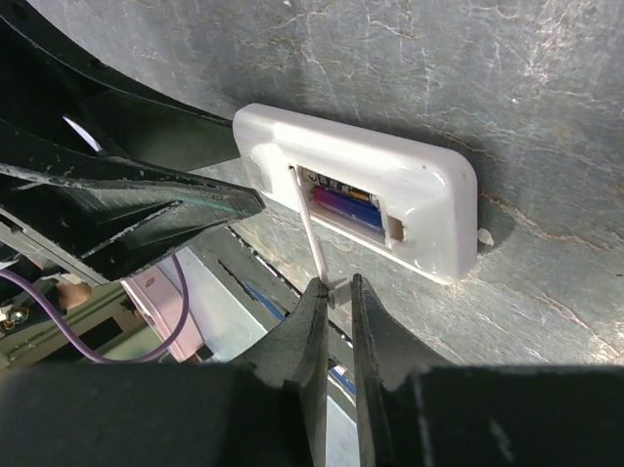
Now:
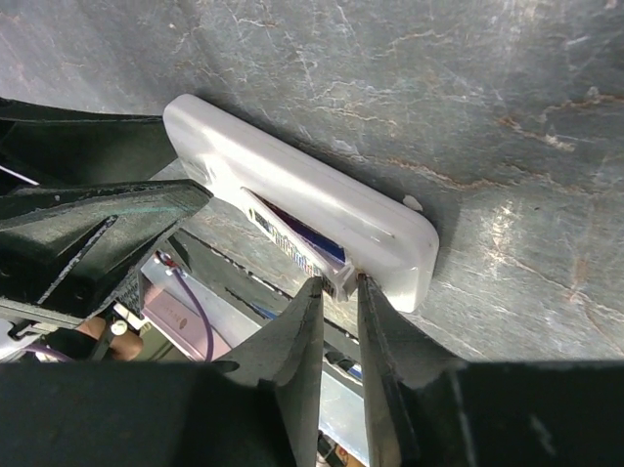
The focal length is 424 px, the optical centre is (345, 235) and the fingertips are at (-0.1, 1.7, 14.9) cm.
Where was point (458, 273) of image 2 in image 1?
[503, 310]
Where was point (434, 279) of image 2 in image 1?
[473, 309]
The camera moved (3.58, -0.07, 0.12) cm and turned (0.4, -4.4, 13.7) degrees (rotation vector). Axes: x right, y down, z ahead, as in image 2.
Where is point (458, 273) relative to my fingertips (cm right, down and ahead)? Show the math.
Same point in image 1: (503, 310)
Lens distortion: small
Corrected for the turn = (503, 310) rotated by (-0.4, 4.4, -13.7) degrees = (555, 271)
Disparity in x = 555 - 458 = 97 px
Pixels from centre = 555 - 345 = 210 px
Depth = (focal length * move right - pixels from centre * move ahead) / disparity = (424 * 3.58 - 210 * 0.12) / 97 = (1517.92 - 25.2) / 97 = 1492.72 / 97 = 15.4 cm
Right of the camera = (x - centre x) * depth / focal length = (458 - 345) * 15.4 / 424 = 4.1 cm
Down from the camera = (y - centre y) * depth / focal length = (273 - 235) * 15.4 / 424 = 1.4 cm
From the fingertips = (right, down, depth) - fingertips = (4.1, 1.4, 15.4) - (-0.1, 1.7, 14.9) = (4.2, -0.3, 0.5) cm
Would closing now pinch that exact spot? maybe
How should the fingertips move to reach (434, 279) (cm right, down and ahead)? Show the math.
Same point in image 1: (473, 309)
Lens distortion: small
Corrected for the turn = (473, 309) rotated by (-0.4, 4.4, -13.7) degrees = (524, 277)
Disparity in x = 524 - 434 = 90 px
Pixels from centre = 524 - 345 = 179 px
Depth = (focal length * move right - pixels from centre * move ahead) / disparity = (424 * 3.58 - 179 * 0.12) / 90 = (1517.92 - 21.48) / 90 = 1496.44 / 90 = 16.6 cm
Right of the camera = (x - centre x) * depth / focal length = (434 - 345) * 16.6 / 424 = 3.5 cm
Down from the camera = (y - centre y) * depth / focal length = (279 - 235) * 16.6 / 424 = 1.7 cm
From the fingertips = (right, down, depth) - fingertips = (3.5, 1.7, 16.6) - (-0.1, 1.7, 14.9) = (3.6, 0.0, 1.7) cm
Would closing now pinch that exact spot? maybe
